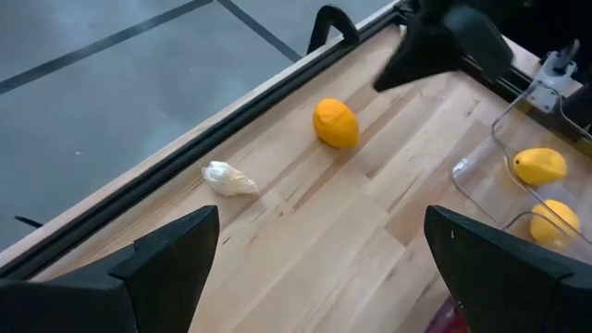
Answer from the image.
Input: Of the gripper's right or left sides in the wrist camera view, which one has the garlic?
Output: left
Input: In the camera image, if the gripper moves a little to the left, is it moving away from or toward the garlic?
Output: toward
